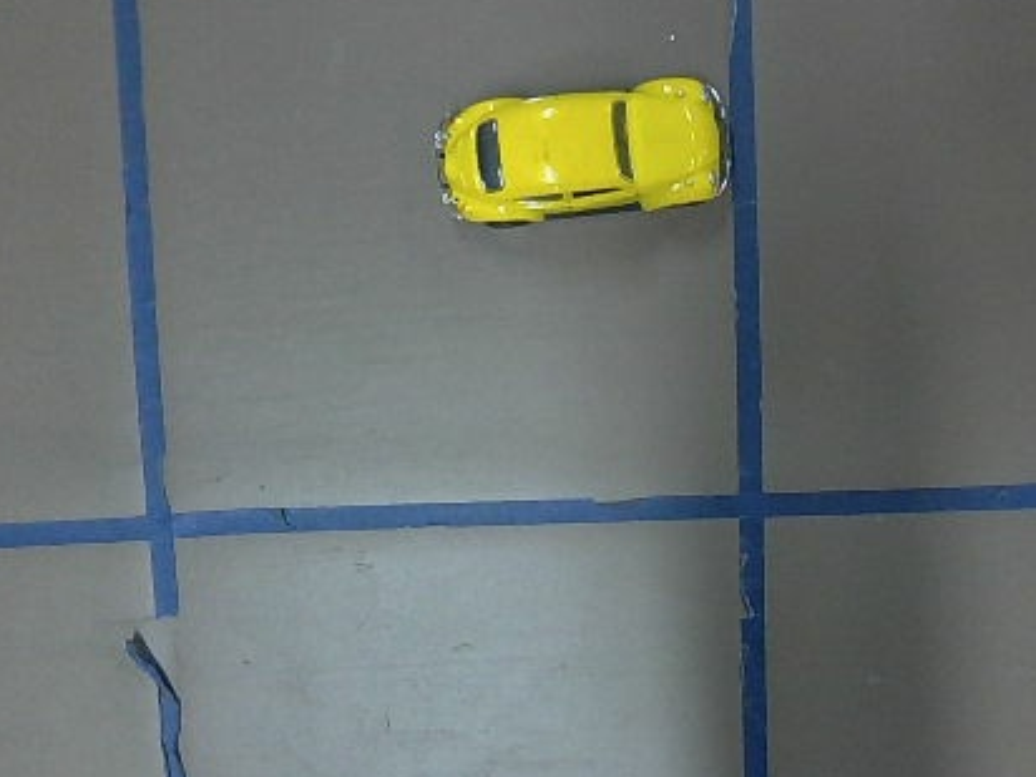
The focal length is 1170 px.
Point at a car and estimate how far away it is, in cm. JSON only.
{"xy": [650, 147], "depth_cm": 43.1}
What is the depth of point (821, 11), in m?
0.456
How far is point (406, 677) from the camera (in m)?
0.480
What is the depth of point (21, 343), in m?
0.467
